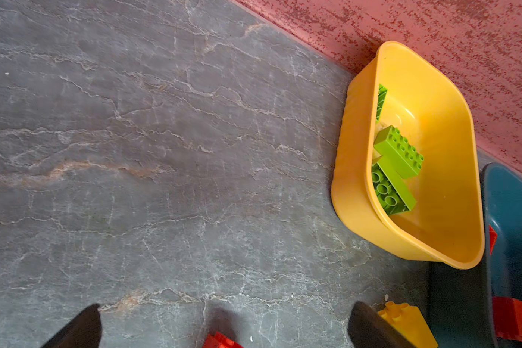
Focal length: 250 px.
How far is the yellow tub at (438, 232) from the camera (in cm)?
30.9
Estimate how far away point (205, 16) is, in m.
0.312
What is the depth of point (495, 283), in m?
0.352
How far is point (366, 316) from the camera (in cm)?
8.5
